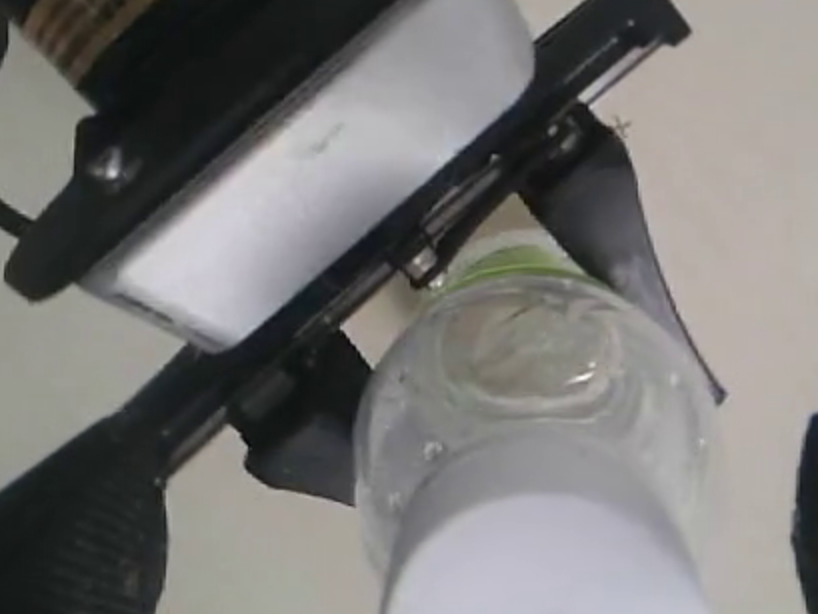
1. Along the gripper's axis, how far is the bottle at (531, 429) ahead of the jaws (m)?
0.017 metres.
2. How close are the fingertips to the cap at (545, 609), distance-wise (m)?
0.015 metres.
